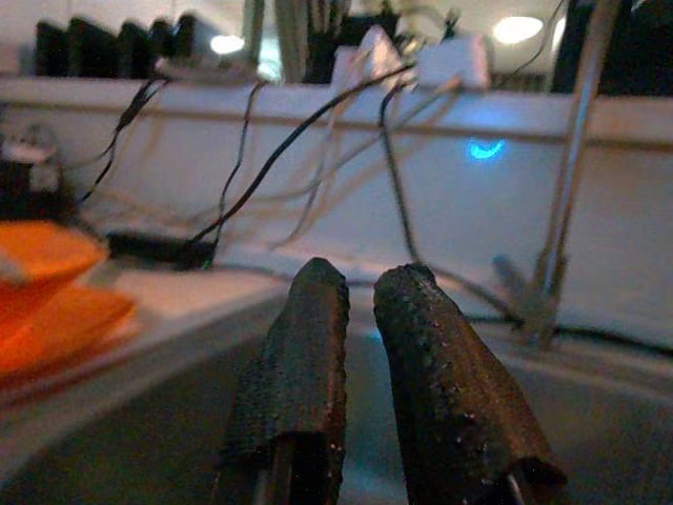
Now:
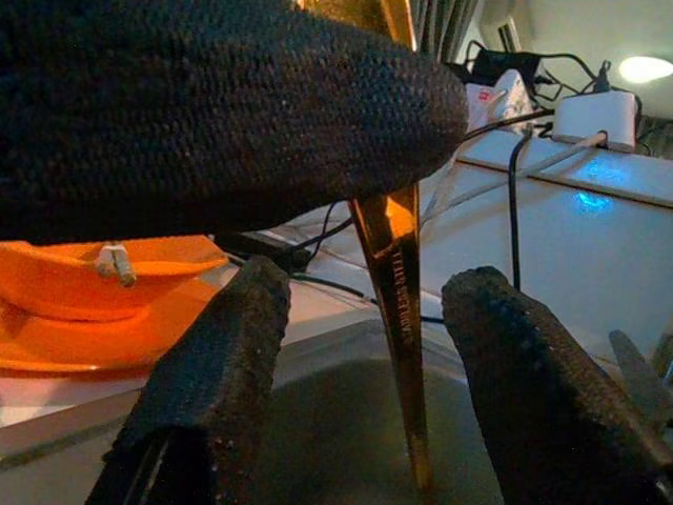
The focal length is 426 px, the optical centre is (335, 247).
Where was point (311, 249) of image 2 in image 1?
[212, 236]
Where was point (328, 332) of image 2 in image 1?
[234, 313]
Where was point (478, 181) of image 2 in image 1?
[359, 140]
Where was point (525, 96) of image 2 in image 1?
[390, 52]
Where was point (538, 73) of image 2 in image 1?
[403, 28]
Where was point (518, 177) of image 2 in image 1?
[392, 129]
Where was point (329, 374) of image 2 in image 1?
[235, 351]
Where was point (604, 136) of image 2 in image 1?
[460, 78]
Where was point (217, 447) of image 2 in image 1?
on the gripper
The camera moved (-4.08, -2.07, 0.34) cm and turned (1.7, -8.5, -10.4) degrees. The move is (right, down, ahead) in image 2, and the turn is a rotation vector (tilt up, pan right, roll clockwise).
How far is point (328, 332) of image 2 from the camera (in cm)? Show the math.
Match in image 1: (234, 313)
Lens distortion: small
Without the rotation = (234, 313) rotated by (-1.7, 8.5, 10.4) degrees = (287, 311)
Shift in x = 287 − 328 = -41 px
Pixels from centre = 287 − 335 = -48 px
Depth = (focal length × move right − pixels from centre × move ahead) ÷ shift = (426 × (-4.08) − (-48) × 0.34) ÷ (-41) = (-1738.08 − (-16.32)) ÷ (-41) = -1721.76 ÷ (-41) = 42.0 cm
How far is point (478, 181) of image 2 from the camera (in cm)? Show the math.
Match in image 1: (359, 140)
Lens distortion: small
Without the rotation = (359, 140) rotated by (-1.7, 8.5, 10.4) degrees = (441, 163)
Shift in x = 441 − 478 = -37 px
Pixels from centre = 441 − 335 = 106 px
Depth = (focal length × move right − pixels from centre × move ahead) ÷ shift = (426 × (-4.08) − 106 × 0.34) ÷ (-37) = (-1738.08 − 36.04) ÷ (-37) = -1774.12 ÷ (-37) = 47.9 cm
